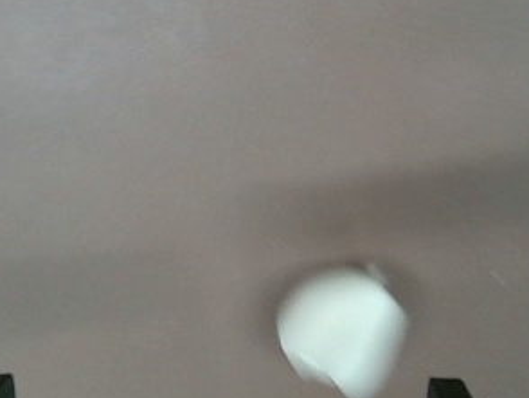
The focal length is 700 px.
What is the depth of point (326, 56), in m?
0.31
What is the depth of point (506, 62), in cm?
30.4
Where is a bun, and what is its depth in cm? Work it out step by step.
Pixel: (342, 332)
Endpoints: (284, 295), (401, 351)
Span in pixels = sqrt((401 - 284)^2 + (351 - 295)^2) = 130 px
Real span ≈ 6.2 cm
Depth = focal length * real span / span in pixels = 700 * 6.2 / 130 = 33.4 cm
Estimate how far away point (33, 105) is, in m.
0.32
